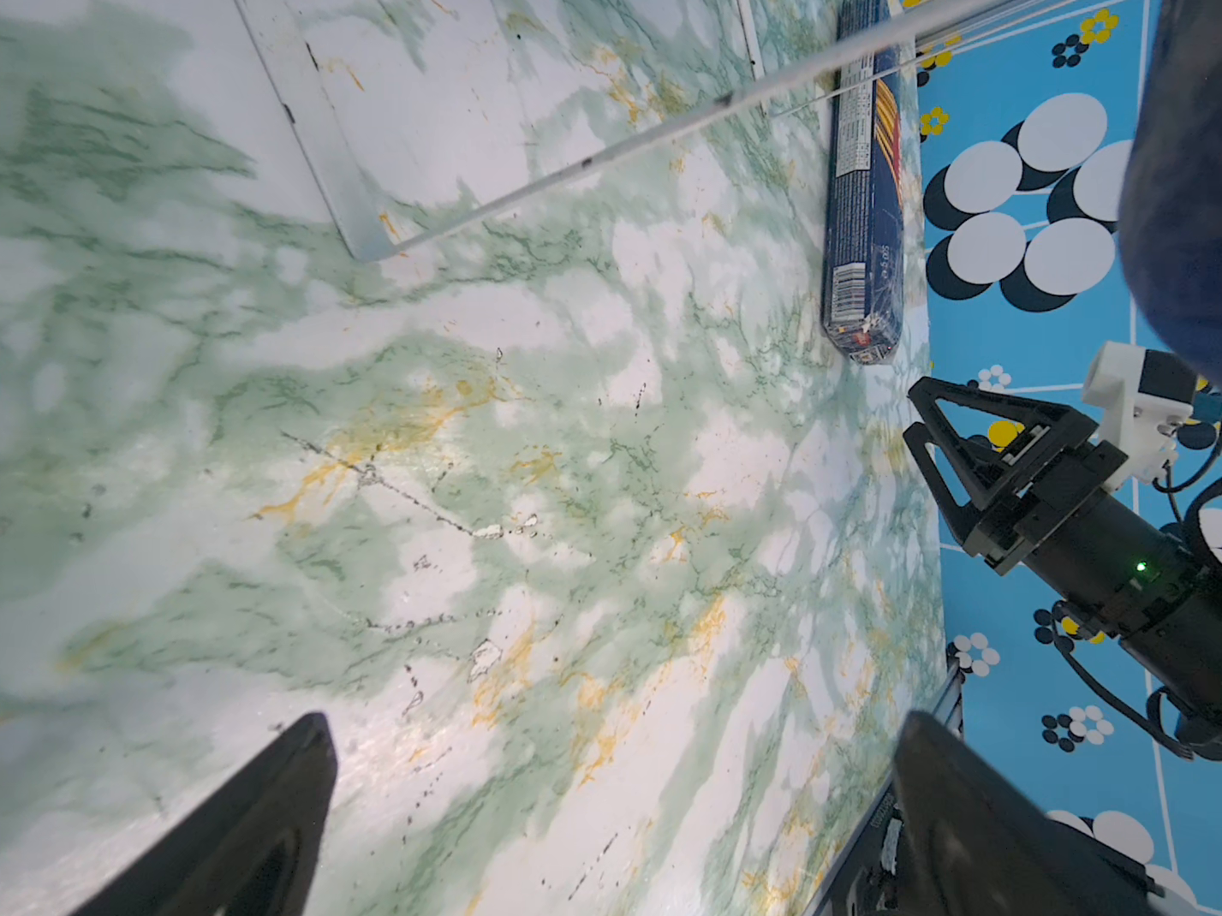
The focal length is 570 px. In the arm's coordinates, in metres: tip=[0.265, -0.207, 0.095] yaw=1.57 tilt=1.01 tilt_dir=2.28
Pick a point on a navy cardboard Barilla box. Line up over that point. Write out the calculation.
Navy cardboard Barilla box: pixel (864, 157)
Where the gripper would land: (352, 651)
Offset right in the image ≈ 0.339 m
Offset up in the image ≈ 0.256 m
Image right, in the arm's axes = (cos(yaw), sin(yaw)) = (cos(1.57), sin(1.57)) = (0.001, 1.000)
Image up, in the arm's axes = (-sin(yaw), cos(yaw)) = (-1.000, 0.001)
Move = offset right × image right + offset up × image up = 0.339 × (0.001, 1.000) + 0.256 × (-1.000, 0.001) = (-0.256, 0.339) m
New position = tip + move = (0.265, -0.207) + (-0.256, 0.339) = (0.009, 0.132) m
Length of the move = √((-0.256)² + 0.339²) = 0.425 m
Lined up before moving (within 0.02 m)? 0.425 ≥ 0.02, so no
